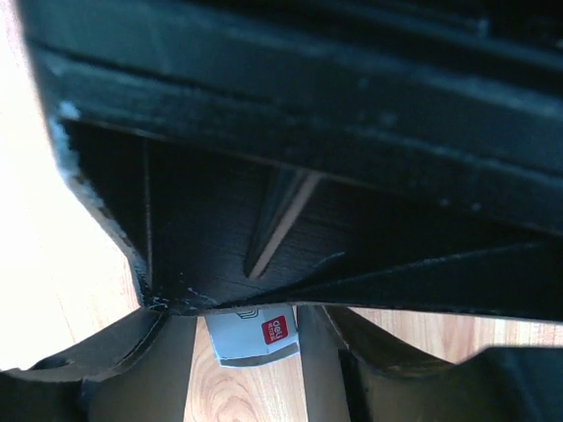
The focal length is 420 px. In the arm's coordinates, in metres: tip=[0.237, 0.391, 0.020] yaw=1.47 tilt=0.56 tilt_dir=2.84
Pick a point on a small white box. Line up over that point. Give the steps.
Small white box: pixel (253, 333)
Where the gripper would land: (229, 279)
Offset right in the picture ≈ 0.006 m
Offset up in the picture ≈ -0.009 m
Picture right, in the arm's axes = (cos(yaw), sin(yaw)) = (cos(1.47), sin(1.47)) = (0.101, 0.995)
Picture up, in the arm's axes = (-sin(yaw), cos(yaw)) = (-0.995, 0.101)
Move = offset right × picture right + offset up × picture up = 0.006 × (0.101, 0.995) + (-0.009) × (-0.995, 0.101) = (0.010, 0.005) m
New position = tip + move = (0.237, 0.391) + (0.010, 0.005) = (0.247, 0.396) m
Distance to move = √(0.010² + 0.005²) = 0.011 m
Lined up before the move (within 0.02 m)? 0.011 < 0.02, so yes
